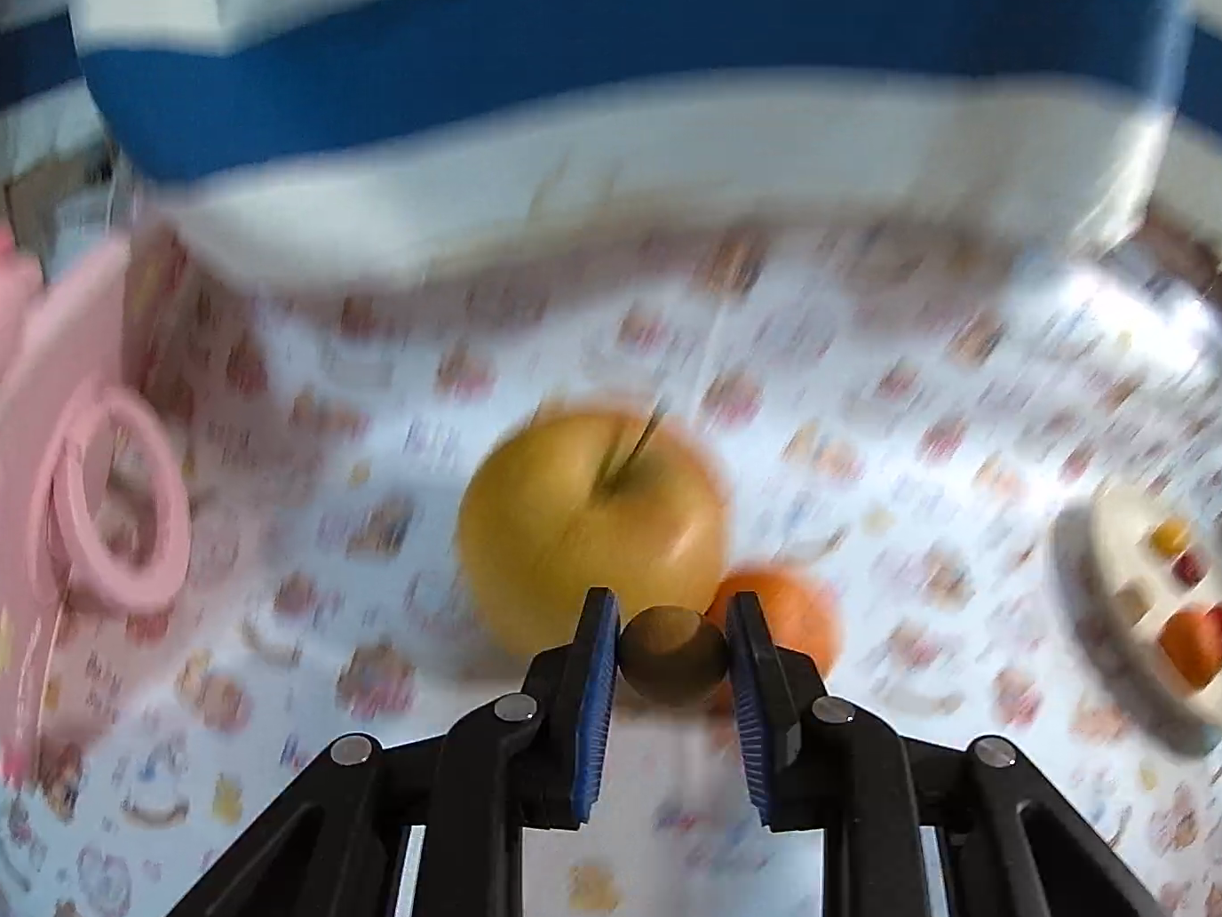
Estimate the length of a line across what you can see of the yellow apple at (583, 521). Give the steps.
Real size ≈ 8.3 cm
Edges: (458, 554), (723, 486)
Size in pixels = √((723 − 458)² + (554 − 486)²) = 274 px
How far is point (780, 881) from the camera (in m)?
0.135
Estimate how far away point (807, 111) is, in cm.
13.9
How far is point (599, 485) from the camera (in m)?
0.159
